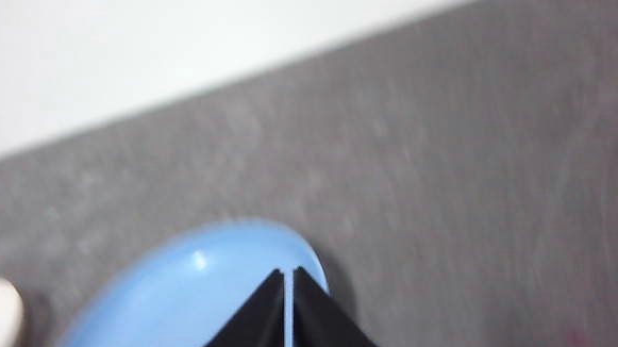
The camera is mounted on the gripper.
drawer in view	No
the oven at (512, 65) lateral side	Oven not found
